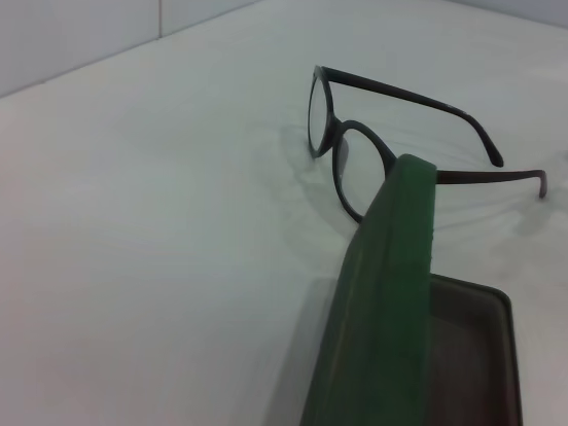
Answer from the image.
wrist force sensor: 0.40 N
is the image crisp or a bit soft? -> a bit soft
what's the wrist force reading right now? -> 0.40 N
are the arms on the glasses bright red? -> no, they're dark, close to black
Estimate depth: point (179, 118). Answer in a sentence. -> It's 451 mm away.
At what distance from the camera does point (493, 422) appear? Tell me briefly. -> Depth: 259 mm.
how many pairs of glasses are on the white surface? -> There is one pair of glasses.
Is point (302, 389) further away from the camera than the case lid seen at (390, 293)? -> Yes
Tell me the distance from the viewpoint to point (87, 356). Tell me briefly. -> Maybe 264 mm.
